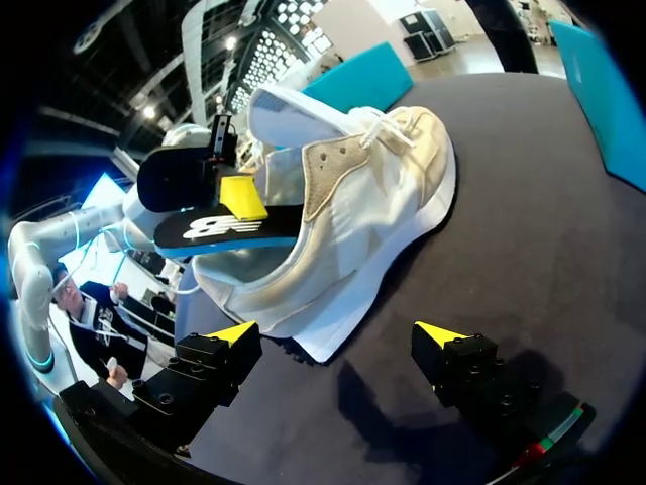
depth of the insole at pixel (x=217, y=230)
=> 11 centimetres
Is the point at (x=374, y=324) more than 30 centimetres from where the picture was taken?
=> No
What is the true 3D distance from the point at (x=506, y=322) to the insole at pixel (x=217, y=230)?
=> 19 centimetres
Could you work out the distance between the point at (x=402, y=117) and the point at (x=374, y=324)?
=> 19 centimetres
What's the distance to the point at (x=506, y=322) from the camera position?
=> 10 centimetres
Compute the depth difference, the point at (x=172, y=297) minus the point at (x=332, y=421).
=> 302 centimetres
What's the front-to-back distance from the point at (x=289, y=302) to the point at (x=402, y=117), relative to the camera?
=> 5 centimetres
